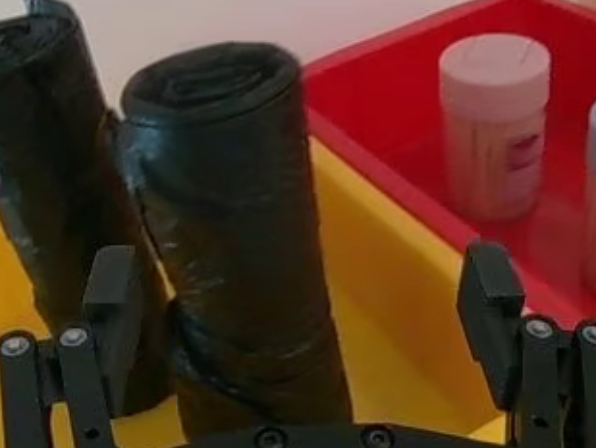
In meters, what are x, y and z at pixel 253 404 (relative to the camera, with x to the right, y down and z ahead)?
(-0.013, 0.054, 0.231)

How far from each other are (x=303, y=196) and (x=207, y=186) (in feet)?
0.099

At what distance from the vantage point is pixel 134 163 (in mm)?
189

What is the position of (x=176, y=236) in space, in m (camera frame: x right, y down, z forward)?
(-0.031, 0.003, 0.198)

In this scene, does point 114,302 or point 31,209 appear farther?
point 31,209

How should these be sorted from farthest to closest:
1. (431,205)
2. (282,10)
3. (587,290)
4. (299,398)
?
(282,10) > (587,290) > (431,205) > (299,398)

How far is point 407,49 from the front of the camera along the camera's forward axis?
43.0cm

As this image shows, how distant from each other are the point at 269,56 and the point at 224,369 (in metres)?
0.092

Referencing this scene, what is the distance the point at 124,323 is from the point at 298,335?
2.82 inches

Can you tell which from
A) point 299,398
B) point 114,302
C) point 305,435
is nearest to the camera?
point 305,435

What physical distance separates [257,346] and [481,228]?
18.4 cm

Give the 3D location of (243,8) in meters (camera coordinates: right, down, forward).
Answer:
(-0.033, -0.130, 0.453)

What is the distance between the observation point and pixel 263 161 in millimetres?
185

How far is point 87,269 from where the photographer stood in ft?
0.865

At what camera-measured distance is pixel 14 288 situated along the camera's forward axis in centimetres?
36.3

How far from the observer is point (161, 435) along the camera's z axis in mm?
308

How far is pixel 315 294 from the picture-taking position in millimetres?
222

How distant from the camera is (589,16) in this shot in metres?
0.391

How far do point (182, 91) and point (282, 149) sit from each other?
0.028 m

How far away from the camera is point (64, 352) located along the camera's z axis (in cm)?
14.9

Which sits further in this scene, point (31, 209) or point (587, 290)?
point (587, 290)

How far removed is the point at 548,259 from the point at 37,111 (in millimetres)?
236
